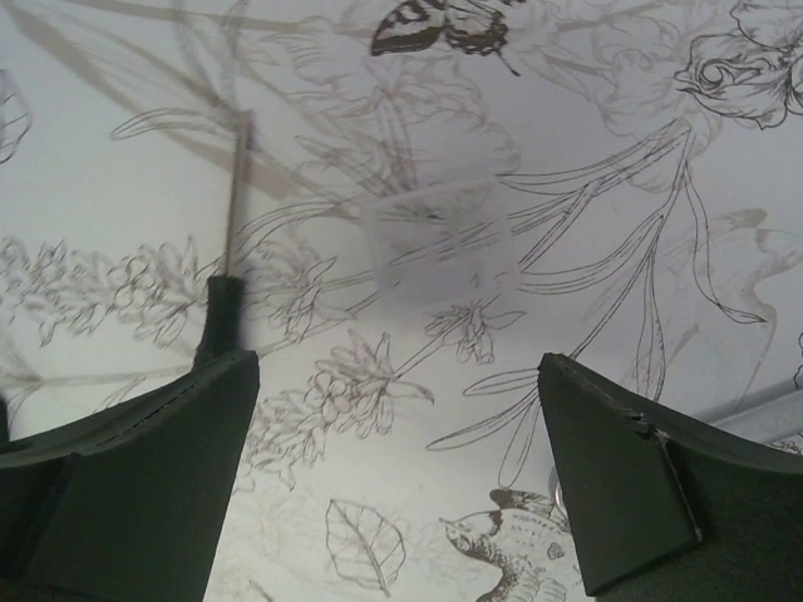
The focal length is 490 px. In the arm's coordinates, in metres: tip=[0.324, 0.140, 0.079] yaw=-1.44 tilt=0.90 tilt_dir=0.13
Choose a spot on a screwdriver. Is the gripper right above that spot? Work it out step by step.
Screwdriver: pixel (223, 289)
Where the gripper would land: (393, 348)
Offset right in the image ≈ -0.071 m
Offset up in the image ≈ 0.026 m
Image right, in the arm's axes = (cos(yaw), sin(yaw)) = (cos(-1.44), sin(-1.44)) = (0.130, -0.991)
Image up, in the arm's axes = (-sin(yaw), cos(yaw)) = (0.991, 0.130)
Move = offset right * image right + offset up * image up = -0.071 * (0.130, -0.991) + 0.026 * (0.991, 0.130) = (0.017, 0.074) m
Goal = tip + move = (0.324, 0.140) + (0.017, 0.074) = (0.341, 0.214) m
Distance to move = sqrt(0.017^2 + 0.074^2) = 0.076 m
Lined up (within 0.02 m)? 0.076 >= 0.02, so no
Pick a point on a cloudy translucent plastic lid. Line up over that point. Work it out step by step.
Cloudy translucent plastic lid: pixel (439, 238)
Where the gripper would land: (393, 348)
Offset right in the image ≈ 0.020 m
Offset up in the image ≈ 0.048 m
Image right, in the arm's axes = (cos(yaw), sin(yaw)) = (cos(-1.44), sin(-1.44)) = (0.130, -0.991)
Image up, in the arm's axes = (-sin(yaw), cos(yaw)) = (0.991, 0.130)
Move = offset right * image right + offset up * image up = 0.020 * (0.130, -0.991) + 0.048 * (0.991, 0.130) = (0.050, -0.014) m
Goal = tip + move = (0.324, 0.140) + (0.050, -0.014) = (0.374, 0.126) m
Distance to move = sqrt(0.050^2 + (-0.014)^2) = 0.052 m
Already lined up (within 0.02 m)? 0.052 >= 0.02, so no
